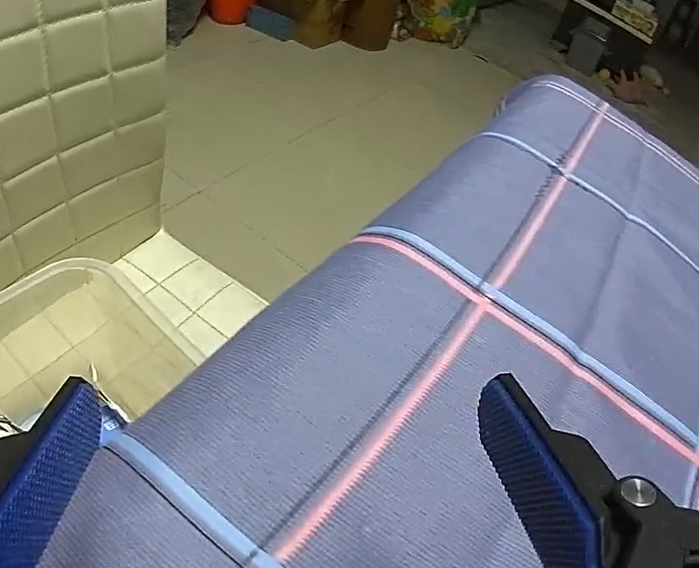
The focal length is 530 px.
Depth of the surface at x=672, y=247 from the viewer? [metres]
0.35 metres
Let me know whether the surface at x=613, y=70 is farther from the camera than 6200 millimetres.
Nope
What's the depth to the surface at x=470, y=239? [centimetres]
29 centimetres
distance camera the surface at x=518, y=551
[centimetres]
18 centimetres
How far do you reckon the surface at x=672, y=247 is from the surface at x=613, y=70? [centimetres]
308 centimetres
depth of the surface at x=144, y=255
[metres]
0.62 metres
